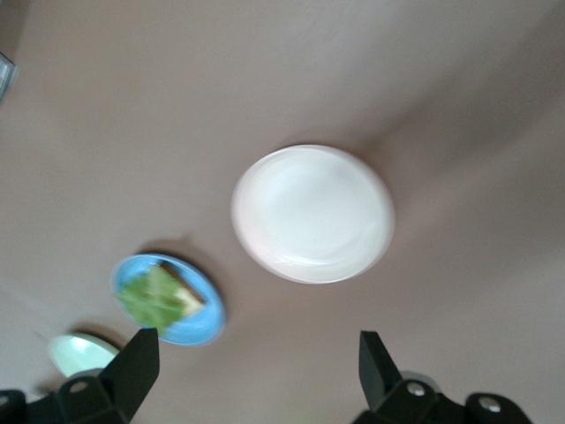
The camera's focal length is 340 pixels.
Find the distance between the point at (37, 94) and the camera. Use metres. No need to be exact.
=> It's 0.48 metres away.
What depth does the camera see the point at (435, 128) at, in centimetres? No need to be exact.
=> Close to 37 centimetres.
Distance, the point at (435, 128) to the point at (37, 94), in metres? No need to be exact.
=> I get 0.53 metres.
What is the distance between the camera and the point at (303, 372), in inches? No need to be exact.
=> Approximately 24 inches.
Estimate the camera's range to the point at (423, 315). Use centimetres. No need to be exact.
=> Roughly 50 centimetres.
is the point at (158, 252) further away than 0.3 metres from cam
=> Yes.
